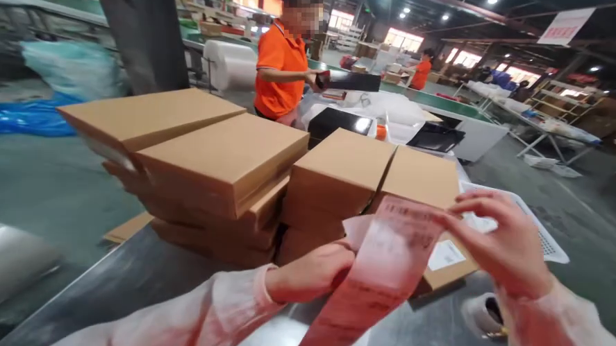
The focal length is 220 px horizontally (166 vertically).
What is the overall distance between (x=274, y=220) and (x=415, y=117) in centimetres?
149.3

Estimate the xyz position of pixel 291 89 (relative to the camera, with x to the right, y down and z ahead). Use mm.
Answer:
(-94, -642, 1275)

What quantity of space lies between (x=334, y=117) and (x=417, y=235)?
0.766 m

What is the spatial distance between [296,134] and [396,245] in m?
0.296

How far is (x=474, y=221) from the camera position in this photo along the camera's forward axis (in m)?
0.184

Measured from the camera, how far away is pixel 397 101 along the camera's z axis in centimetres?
173.4

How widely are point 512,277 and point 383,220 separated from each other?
0.125 meters

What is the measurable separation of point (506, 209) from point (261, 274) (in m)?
0.266

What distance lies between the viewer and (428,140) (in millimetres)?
1062

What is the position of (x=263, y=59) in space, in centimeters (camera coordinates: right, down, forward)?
(-21.2, -73.4, 108.9)

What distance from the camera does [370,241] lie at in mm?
242

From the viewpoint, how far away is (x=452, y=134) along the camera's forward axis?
38.71 inches

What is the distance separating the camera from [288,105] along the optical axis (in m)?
1.364

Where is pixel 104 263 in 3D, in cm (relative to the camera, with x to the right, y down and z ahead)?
(-41.2, 24.9, 62.5)

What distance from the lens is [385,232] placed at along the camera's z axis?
24.0 centimetres

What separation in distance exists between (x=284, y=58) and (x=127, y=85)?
2.184 meters

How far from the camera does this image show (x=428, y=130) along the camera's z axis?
3.195 feet

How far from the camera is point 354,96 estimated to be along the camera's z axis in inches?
74.02
